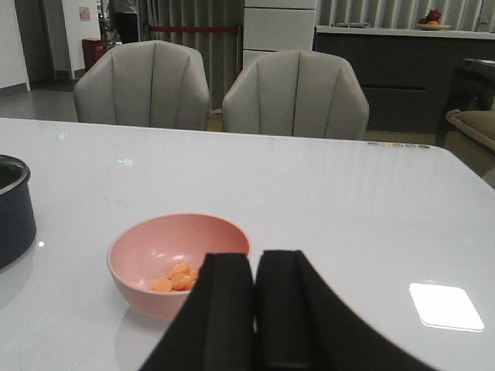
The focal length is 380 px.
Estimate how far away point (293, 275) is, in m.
0.105
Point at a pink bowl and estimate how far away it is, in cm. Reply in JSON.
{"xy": [141, 255], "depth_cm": 40.1}
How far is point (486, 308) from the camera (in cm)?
39.5
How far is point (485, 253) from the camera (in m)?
0.488
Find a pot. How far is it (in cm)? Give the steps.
Position in the image: (18, 226)
Edges: (18, 159), (18, 256)
Span in pixels = 256 − 159 = 97 px
True span ≈ 11.9 cm
Depth = focal length × true span ÷ span in pixels = 380 × 11.9 ÷ 97 = 46.6 cm
